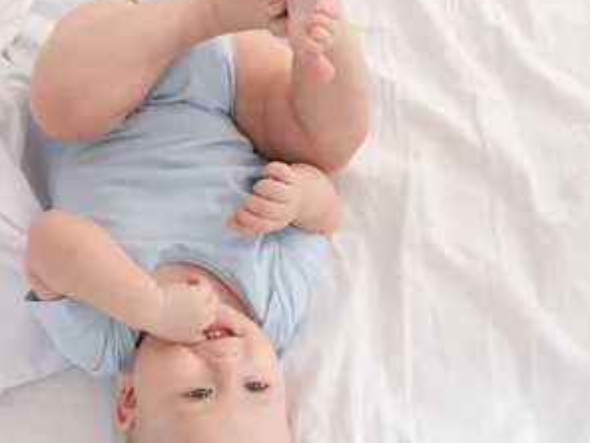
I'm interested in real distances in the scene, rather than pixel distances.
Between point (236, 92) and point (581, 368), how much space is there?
397 mm

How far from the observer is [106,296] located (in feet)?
2.88

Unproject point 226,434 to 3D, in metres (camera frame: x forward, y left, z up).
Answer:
(0.86, 0.05, -0.16)

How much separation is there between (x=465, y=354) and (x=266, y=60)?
334 millimetres

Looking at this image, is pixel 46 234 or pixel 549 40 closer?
pixel 46 234

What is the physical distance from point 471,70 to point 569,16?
0.12 meters

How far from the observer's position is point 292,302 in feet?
3.13

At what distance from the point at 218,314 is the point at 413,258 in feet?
0.60

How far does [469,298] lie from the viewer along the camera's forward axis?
965 millimetres

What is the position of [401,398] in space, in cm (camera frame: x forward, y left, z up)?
(92, -9, -14)

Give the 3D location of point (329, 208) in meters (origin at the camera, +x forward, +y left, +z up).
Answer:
(0.99, -0.03, 0.01)

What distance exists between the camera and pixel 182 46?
3.25 ft

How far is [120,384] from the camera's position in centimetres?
92

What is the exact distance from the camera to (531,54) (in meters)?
1.08

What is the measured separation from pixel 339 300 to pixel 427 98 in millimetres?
221

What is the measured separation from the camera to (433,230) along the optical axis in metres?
1.00

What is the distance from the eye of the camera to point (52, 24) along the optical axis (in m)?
1.09

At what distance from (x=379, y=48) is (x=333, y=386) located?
35 cm

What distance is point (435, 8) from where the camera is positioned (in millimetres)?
1114
